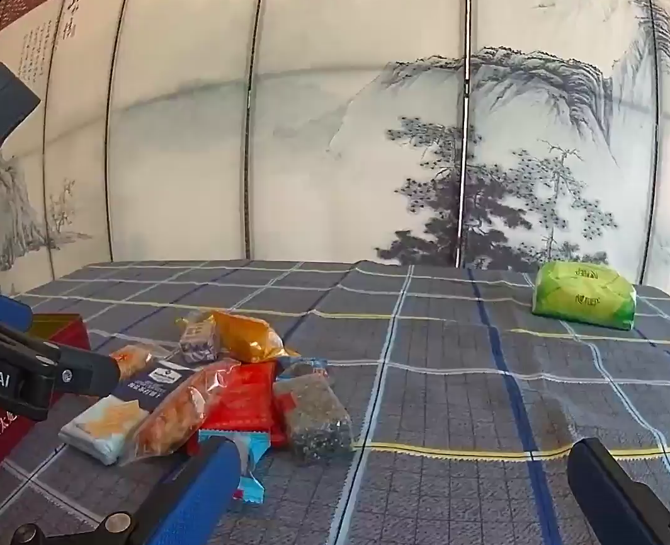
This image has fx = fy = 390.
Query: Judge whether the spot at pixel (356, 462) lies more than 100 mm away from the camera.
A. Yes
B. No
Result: A
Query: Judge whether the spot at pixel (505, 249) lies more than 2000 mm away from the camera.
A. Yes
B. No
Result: B
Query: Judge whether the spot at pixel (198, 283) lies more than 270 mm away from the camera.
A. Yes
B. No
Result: A
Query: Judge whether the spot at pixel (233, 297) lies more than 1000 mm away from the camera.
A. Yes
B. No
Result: B
